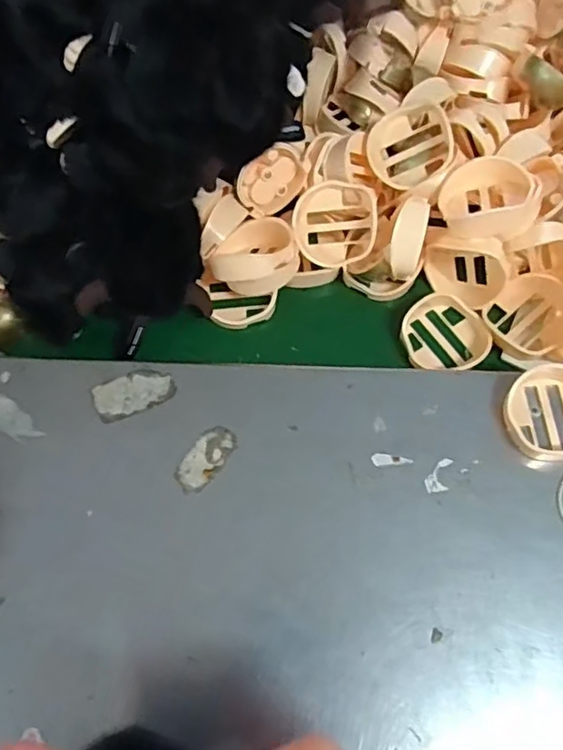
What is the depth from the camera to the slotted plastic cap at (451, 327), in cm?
40.3
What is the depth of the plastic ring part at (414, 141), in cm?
40.9
